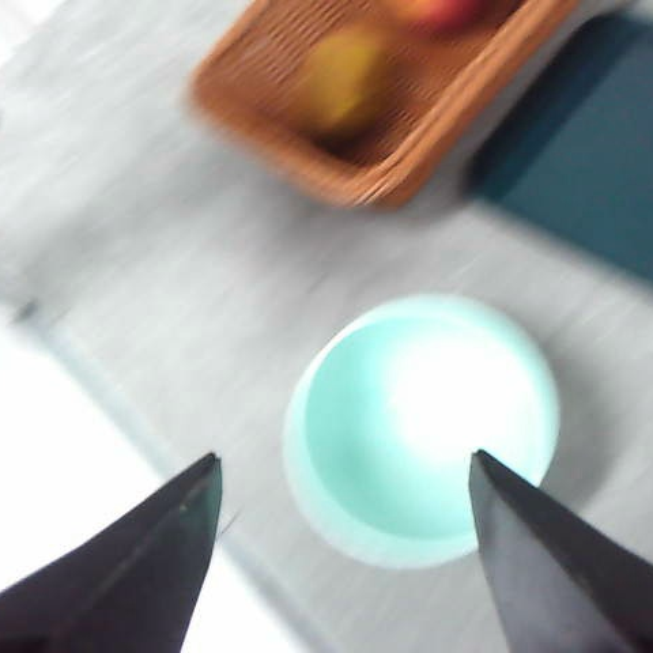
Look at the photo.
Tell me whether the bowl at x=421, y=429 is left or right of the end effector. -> Right
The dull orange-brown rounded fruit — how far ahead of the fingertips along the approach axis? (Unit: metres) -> 0.30 m
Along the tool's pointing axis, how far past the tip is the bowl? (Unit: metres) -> 0.18 m
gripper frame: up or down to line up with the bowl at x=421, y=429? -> Down
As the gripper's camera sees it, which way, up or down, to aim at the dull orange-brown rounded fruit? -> Up
